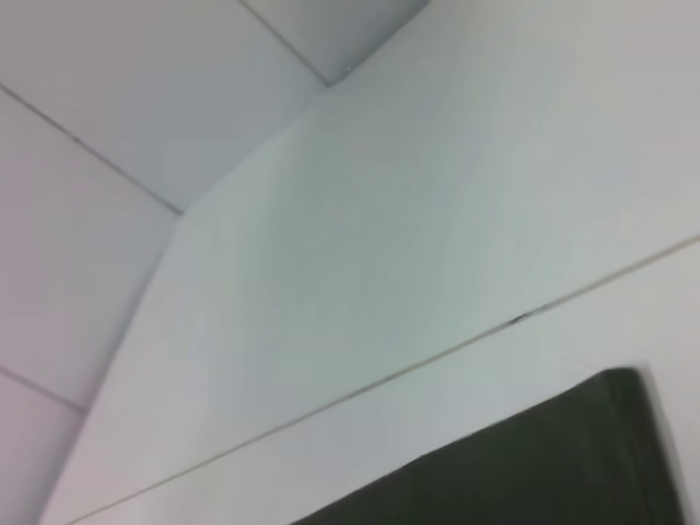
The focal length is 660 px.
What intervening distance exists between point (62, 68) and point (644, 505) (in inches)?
39.03

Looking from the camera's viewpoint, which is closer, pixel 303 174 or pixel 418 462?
pixel 418 462

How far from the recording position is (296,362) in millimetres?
580

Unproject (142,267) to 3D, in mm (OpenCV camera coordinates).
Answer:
(-358, 4, 1119)

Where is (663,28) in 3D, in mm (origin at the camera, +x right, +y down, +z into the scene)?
(217, -167, 473)

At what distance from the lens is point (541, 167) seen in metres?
0.484

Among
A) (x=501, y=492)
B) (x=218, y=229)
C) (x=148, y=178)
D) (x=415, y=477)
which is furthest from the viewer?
(x=148, y=178)

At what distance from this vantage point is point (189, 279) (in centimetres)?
95.6

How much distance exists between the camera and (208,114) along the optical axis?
1.050 m

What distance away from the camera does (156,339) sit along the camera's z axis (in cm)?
90.5

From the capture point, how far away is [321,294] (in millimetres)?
624

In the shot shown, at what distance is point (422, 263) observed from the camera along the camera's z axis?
525 millimetres

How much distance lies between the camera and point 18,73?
1.006 metres

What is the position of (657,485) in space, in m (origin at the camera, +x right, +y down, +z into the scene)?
(0.127, 0.092, 0.280)

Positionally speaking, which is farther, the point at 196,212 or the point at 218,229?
the point at 196,212

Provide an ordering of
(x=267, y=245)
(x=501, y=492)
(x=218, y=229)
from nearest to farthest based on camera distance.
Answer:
(x=501, y=492), (x=267, y=245), (x=218, y=229)

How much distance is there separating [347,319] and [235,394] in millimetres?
151

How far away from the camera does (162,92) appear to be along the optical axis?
1.022 m

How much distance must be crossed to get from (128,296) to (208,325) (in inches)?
13.66

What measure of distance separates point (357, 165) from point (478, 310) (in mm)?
347

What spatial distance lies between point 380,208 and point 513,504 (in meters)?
0.362

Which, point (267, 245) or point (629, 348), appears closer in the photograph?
point (629, 348)

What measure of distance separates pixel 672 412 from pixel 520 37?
1.423ft
